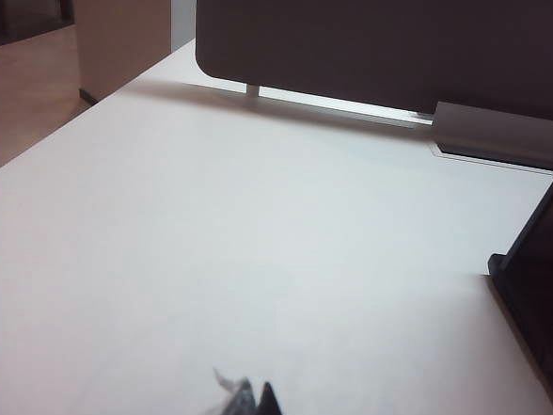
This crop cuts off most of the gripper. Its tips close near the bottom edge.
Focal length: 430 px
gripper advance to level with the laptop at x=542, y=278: 23.4 cm
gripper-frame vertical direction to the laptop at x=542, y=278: Down
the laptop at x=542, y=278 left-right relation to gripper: Right
